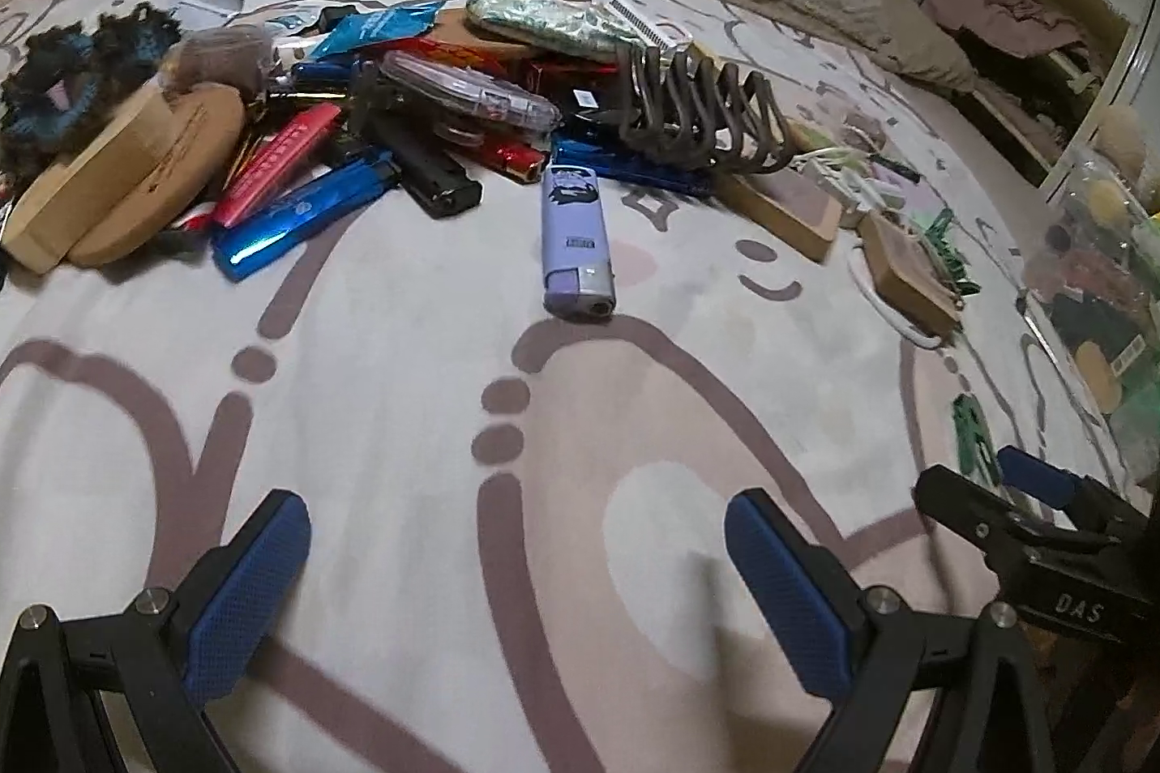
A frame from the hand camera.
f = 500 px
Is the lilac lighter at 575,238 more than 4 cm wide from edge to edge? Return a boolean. false
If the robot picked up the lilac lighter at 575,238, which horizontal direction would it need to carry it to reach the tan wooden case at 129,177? left
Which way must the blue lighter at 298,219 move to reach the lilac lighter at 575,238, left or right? right
